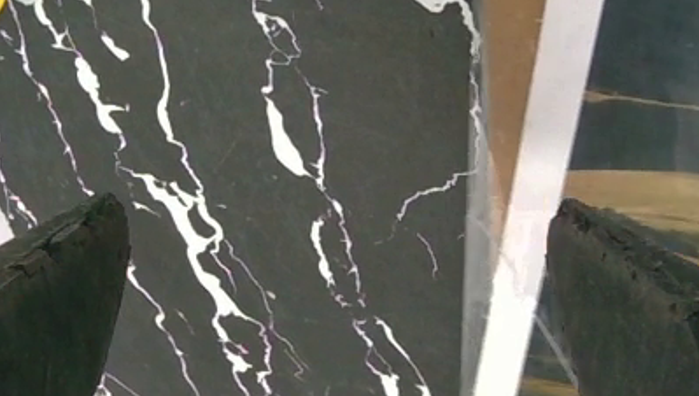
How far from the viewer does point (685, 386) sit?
92 mm

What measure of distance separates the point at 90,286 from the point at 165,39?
0.401 feet

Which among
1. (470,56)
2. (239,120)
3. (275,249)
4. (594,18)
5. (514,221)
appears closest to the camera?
(594,18)

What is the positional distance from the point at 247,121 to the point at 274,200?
2.9cm

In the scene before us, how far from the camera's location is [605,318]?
0.119 metres

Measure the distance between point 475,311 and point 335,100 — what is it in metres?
0.079

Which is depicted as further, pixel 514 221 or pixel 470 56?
pixel 514 221

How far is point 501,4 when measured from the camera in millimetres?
181

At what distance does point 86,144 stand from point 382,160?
0.381 ft

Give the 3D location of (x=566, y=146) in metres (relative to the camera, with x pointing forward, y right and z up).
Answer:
(0.194, 0.056, 0.013)

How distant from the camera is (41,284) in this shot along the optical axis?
0.108m

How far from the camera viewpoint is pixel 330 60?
0.212 m

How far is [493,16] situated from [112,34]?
0.125m

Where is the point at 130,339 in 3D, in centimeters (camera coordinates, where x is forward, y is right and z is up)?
(32.7, -9.2, -5.9)

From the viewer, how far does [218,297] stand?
288 mm

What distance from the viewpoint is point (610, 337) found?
117 millimetres

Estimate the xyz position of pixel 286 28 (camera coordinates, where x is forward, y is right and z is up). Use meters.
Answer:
(0.212, -0.018, 0.048)

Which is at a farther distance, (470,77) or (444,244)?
(444,244)

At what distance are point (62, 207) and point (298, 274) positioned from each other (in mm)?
104

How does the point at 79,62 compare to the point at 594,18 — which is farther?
the point at 79,62

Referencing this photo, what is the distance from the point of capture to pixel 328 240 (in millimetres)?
249

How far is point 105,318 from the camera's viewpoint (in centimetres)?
13.8

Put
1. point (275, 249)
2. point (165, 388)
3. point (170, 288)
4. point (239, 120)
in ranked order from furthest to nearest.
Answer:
point (165, 388)
point (170, 288)
point (275, 249)
point (239, 120)
